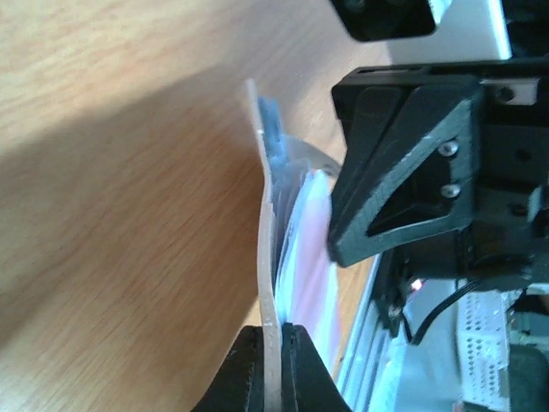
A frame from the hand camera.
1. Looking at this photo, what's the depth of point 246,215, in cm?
20.0 centimeters
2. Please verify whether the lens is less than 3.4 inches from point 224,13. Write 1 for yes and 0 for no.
0
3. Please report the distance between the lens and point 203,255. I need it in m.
0.169 meters
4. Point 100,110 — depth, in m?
0.131 meters
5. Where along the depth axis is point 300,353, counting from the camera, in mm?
76 millimeters
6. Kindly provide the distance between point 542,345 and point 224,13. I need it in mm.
3647 millimeters
